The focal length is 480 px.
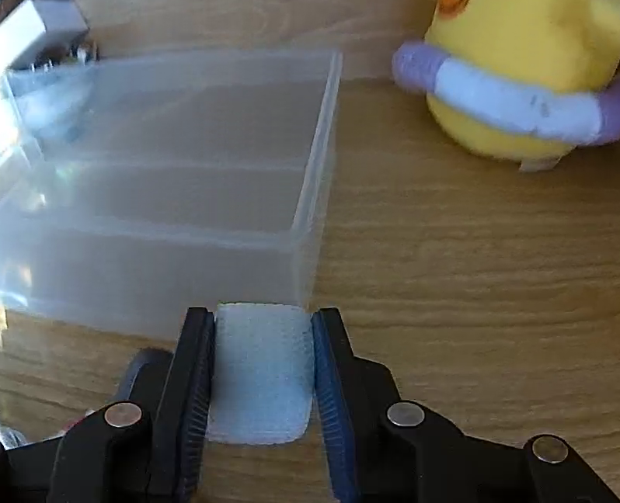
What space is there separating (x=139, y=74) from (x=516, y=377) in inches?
10.70

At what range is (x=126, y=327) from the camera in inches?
8.30

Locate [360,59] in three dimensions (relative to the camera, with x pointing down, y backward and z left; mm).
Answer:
(-161, -382, -46)

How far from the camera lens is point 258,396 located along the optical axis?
0.358 feet

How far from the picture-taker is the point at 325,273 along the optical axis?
0.781 ft

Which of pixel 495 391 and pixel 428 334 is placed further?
pixel 428 334

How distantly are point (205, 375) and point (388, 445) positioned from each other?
0.137 ft

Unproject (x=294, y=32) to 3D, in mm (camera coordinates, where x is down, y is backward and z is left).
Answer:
(-181, -370, 10)

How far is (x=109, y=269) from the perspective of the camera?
0.176 meters

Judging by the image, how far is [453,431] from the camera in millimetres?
75

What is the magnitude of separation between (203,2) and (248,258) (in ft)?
0.967

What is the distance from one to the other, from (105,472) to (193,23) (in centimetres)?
38.9

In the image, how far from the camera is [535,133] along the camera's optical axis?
20.9cm

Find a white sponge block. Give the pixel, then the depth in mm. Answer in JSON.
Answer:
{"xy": [262, 372], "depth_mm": 110}

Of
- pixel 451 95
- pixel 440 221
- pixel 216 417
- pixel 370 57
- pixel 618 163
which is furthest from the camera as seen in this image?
pixel 370 57

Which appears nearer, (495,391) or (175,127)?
(495,391)

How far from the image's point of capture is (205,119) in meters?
0.298

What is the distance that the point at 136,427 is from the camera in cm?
7.2
